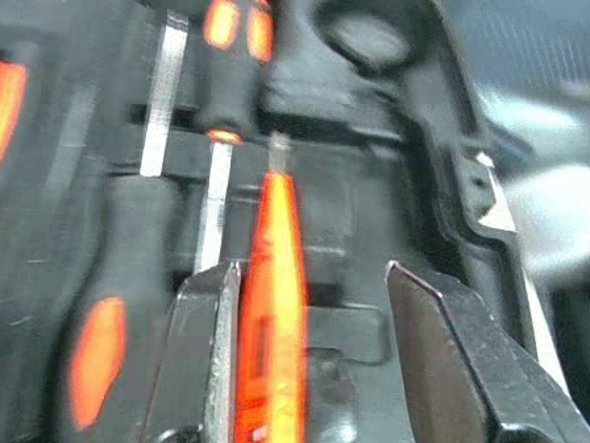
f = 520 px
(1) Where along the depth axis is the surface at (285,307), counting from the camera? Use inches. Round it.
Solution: 6 in.
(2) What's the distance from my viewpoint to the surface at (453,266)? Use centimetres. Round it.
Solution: 17 cm.
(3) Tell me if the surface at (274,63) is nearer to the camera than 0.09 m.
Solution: No.
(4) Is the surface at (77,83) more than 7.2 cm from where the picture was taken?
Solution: Yes.
